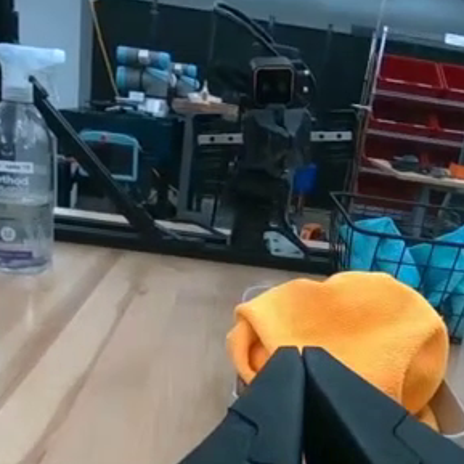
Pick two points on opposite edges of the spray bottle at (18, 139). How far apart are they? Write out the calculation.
Actual size ≈ 25.4 cm
Opposite edges: (12, 272), (24, 45)
Size in the image = √((24 - 12)² + (272 - 45)²) = 227 px
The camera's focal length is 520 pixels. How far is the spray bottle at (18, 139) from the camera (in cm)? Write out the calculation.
Depth = focal length × actual size / size in the image = 520 × 25.4 / 227 = 58.2 cm
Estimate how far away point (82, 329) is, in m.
0.506
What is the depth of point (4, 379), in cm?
40.8
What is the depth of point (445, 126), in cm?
412.4
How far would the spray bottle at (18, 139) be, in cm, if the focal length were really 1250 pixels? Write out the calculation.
Depth = focal length × actual size / size in the image = 1250 × 25.4 / 227 = 139.9 cm
